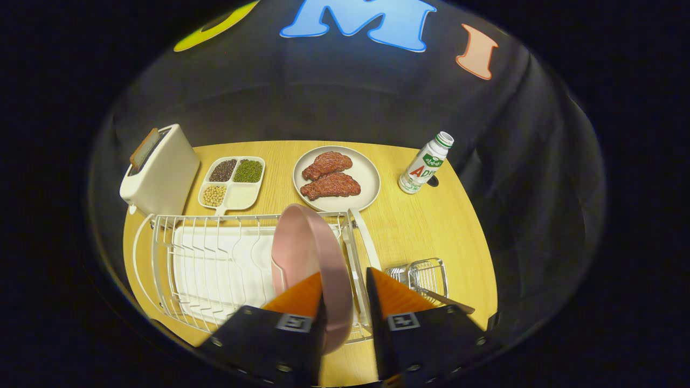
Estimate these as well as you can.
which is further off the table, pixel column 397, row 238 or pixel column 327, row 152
Pixel column 327, row 152 is higher.
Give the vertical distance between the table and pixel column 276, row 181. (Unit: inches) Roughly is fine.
It's 0 inches up.
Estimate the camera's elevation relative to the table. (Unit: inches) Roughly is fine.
It's 13 inches up.
